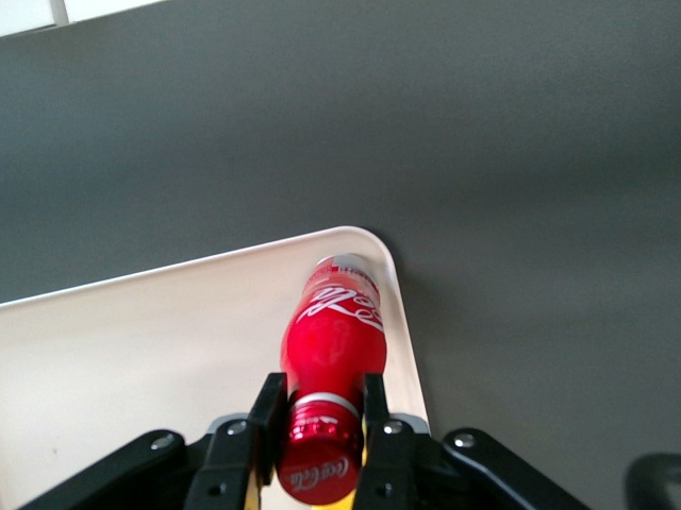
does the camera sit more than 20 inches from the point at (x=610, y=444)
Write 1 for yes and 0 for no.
0
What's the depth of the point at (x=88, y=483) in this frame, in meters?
0.090
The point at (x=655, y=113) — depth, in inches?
10.9
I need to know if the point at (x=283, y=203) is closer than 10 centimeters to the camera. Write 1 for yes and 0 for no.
0
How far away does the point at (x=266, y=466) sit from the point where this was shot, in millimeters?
122
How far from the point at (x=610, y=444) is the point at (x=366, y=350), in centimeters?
24.6
